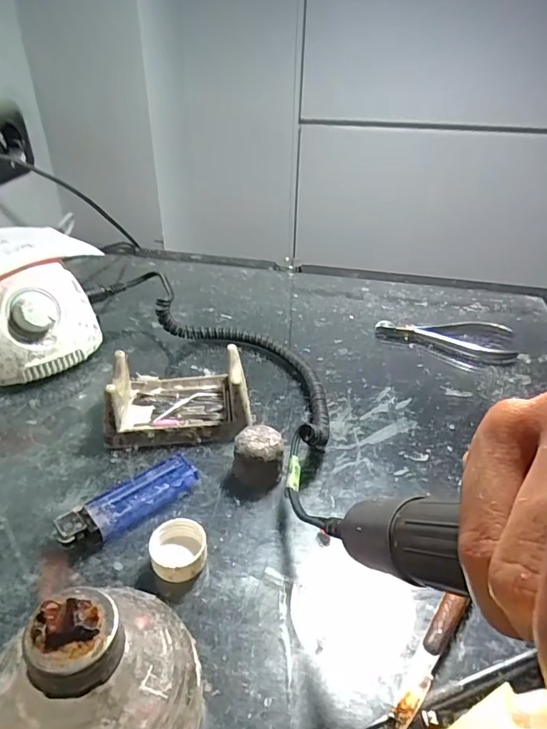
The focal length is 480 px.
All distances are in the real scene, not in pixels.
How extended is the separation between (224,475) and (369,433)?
0.109m

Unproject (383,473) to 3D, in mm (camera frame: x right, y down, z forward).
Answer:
(72, 71, 316)

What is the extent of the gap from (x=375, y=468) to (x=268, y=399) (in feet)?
0.328

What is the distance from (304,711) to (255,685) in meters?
0.023

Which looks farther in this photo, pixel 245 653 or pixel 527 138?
pixel 527 138

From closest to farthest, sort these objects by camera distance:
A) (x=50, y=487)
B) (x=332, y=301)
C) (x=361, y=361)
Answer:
(x=50, y=487) → (x=361, y=361) → (x=332, y=301)

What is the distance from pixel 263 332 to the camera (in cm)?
46.7

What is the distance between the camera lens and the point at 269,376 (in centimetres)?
40.4

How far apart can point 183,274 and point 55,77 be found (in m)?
0.279

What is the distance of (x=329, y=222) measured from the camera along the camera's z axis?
966 millimetres

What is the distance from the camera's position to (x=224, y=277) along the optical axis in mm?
566

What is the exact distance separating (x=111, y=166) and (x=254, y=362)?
0.397 meters

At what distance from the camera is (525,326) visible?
1.563 ft

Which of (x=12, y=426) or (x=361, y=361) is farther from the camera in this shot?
(x=361, y=361)

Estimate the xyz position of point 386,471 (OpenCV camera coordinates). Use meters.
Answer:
(0.074, 0.070, 0.318)

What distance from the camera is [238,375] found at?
0.345 m

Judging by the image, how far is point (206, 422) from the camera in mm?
334

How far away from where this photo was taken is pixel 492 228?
2.750 ft

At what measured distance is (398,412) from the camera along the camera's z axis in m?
0.367

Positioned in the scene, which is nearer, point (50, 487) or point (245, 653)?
point (245, 653)

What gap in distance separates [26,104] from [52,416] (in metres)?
0.455

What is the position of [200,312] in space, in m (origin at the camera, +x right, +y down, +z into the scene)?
(-0.074, -0.052, 0.487)

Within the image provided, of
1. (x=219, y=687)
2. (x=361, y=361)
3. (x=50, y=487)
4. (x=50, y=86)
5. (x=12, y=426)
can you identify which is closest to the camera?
(x=219, y=687)
